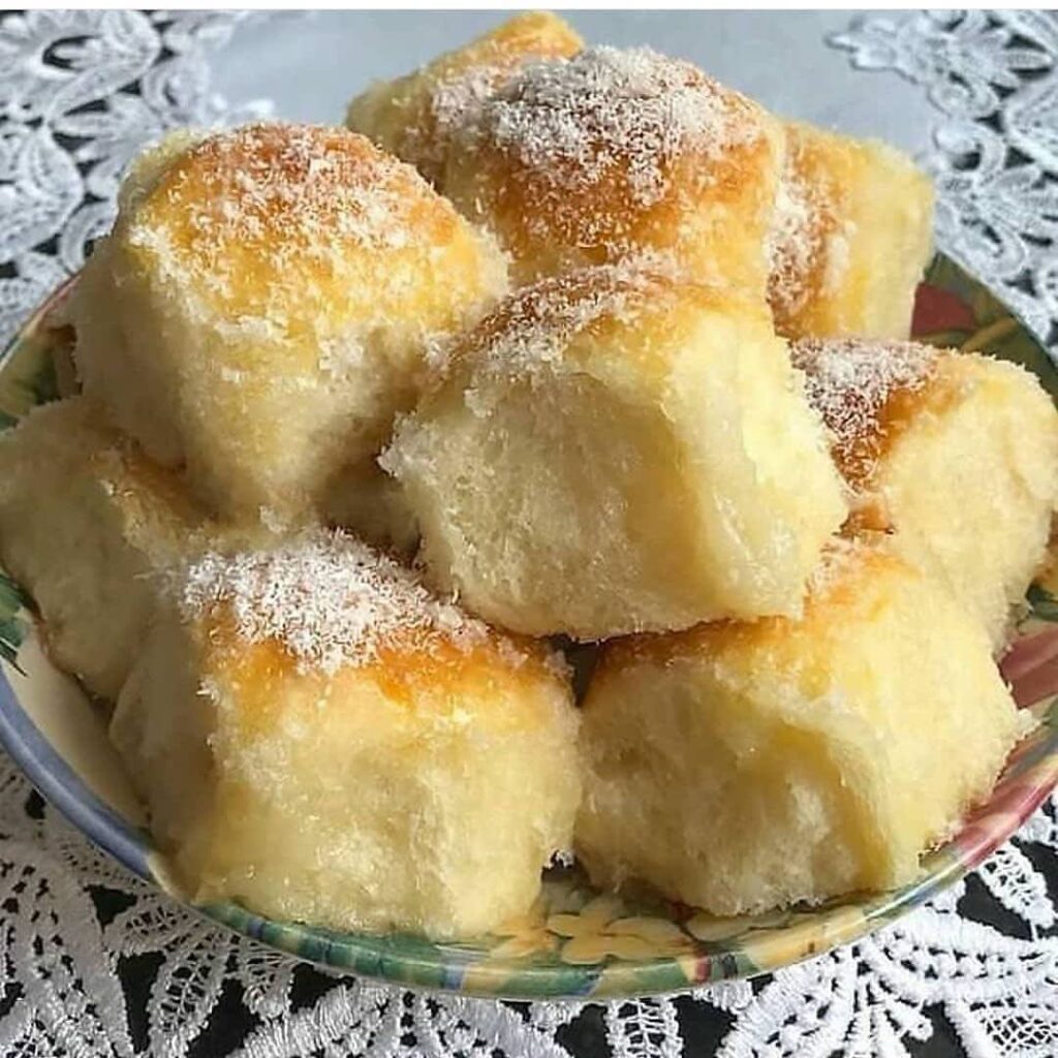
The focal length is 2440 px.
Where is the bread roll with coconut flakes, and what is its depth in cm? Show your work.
Pixel: (346, 744)
Edge pixels: (139, 658), (568, 839)
Span in pixels = sqrt((568 - 139)^2 + (839 - 658)^2) = 466 px
True span: about 7.0 cm
Depth = focal length * true span / span in pixels = 2440 * 7.0 / 466 = 36.7 cm
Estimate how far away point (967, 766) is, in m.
0.38
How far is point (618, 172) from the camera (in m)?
0.41
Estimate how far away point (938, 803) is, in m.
0.37
